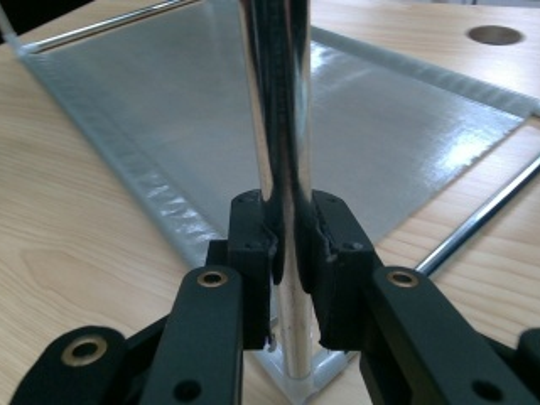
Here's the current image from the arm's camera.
What's the depth of the spot at pixel [112, 213] in this frame? (in cm) 22.7 cm
What's the depth of the spot at pixel [306, 191] in this frame? (in cm) 7.8 cm
What's the depth of the spot at pixel [534, 91] in this frame? (in cm) 29.3 cm
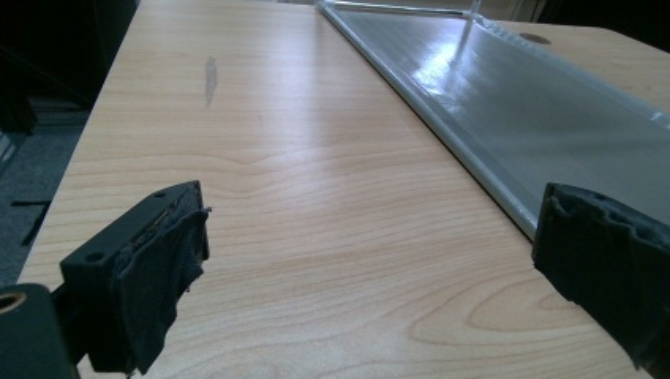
What's the depth of the spot at pixel [381, 217] in this frame? (in cm) 18.7 cm
What's the depth of the spot at pixel [533, 202] in this frame? (in cm) 21.3 cm
What's the depth of the spot at pixel [312, 280] in this frame? (in cm) 15.1 cm
